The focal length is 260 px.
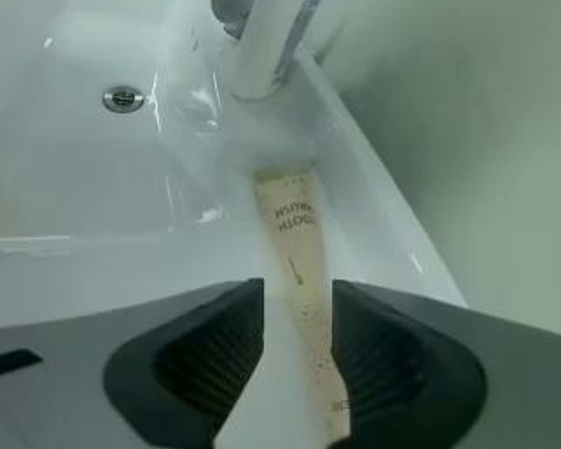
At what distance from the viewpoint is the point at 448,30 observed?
0.759ft

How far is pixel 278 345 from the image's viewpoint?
0.169 m

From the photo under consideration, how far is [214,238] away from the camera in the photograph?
7.55 inches

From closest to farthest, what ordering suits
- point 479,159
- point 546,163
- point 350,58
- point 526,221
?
point 546,163, point 526,221, point 479,159, point 350,58

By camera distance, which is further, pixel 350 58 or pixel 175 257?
pixel 350 58

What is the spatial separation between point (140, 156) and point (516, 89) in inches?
18.12

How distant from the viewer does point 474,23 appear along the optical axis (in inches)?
7.92

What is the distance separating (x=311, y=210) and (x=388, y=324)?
13.9 cm

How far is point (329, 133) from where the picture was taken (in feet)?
0.782

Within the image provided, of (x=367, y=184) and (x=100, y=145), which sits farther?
(x=100, y=145)

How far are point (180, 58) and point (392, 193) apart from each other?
36.5 centimetres

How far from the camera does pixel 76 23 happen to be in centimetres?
36.2

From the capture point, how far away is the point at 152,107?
0.368 metres

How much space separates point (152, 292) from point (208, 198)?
3.34 inches

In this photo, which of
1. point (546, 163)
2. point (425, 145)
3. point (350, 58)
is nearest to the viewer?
point (546, 163)

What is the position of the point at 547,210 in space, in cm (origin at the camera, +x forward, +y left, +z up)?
(19.4, -26.4, -0.5)

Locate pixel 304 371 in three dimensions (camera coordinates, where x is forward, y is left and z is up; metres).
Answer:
(0.166, -0.014, -0.093)

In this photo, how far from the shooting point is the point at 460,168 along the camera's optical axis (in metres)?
0.268

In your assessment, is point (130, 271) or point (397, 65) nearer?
point (130, 271)

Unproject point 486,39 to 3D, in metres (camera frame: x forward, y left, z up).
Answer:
(0.197, -0.238, 0.197)

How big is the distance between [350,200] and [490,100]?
0.670ft

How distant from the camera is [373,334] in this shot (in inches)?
3.52

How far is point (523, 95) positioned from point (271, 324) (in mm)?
318
